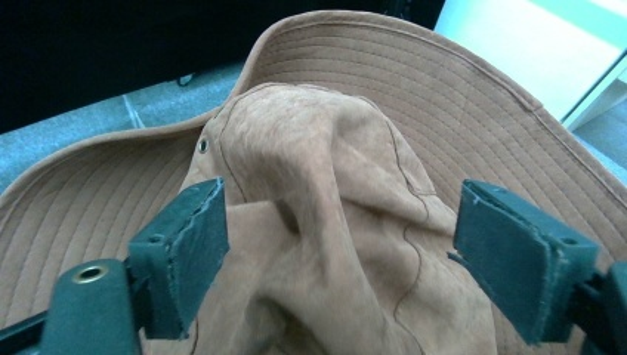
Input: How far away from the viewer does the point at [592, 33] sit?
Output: roughly 108 centimeters
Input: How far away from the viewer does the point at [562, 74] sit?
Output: roughly 119 centimeters
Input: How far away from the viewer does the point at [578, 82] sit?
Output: roughly 117 centimeters
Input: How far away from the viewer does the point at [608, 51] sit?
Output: roughly 108 centimeters
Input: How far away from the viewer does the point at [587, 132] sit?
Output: roughly 136 centimeters
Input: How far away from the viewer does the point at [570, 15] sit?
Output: roughly 109 centimeters
